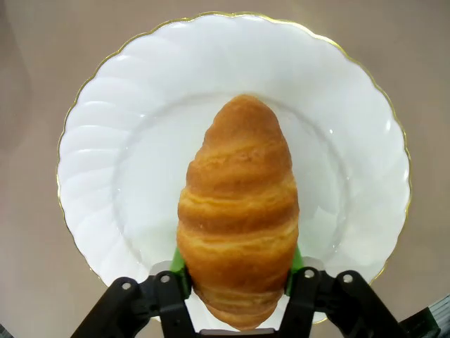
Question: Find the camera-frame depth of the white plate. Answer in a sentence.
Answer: The white plate sits 0.131 metres from the camera.

